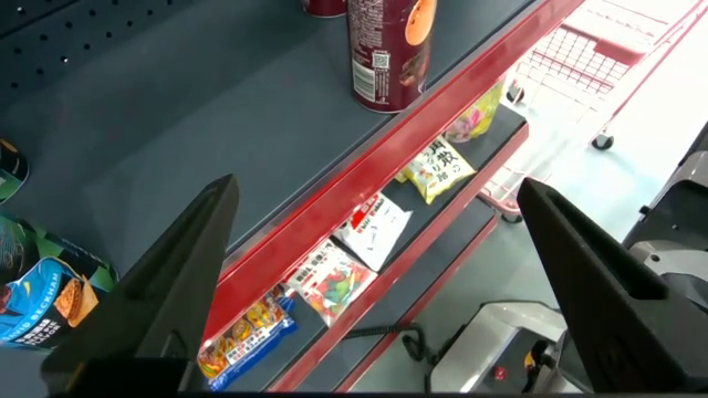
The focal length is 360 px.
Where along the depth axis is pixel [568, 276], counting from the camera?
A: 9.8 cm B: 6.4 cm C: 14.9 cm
A: 9.8 cm
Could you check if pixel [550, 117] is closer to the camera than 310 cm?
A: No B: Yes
B: Yes
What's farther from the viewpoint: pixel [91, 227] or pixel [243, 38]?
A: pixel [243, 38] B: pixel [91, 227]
A: pixel [243, 38]
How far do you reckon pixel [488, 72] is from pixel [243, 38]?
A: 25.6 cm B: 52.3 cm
A: 25.6 cm
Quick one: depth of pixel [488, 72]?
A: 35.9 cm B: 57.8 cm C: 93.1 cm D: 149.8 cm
A: 35.9 cm
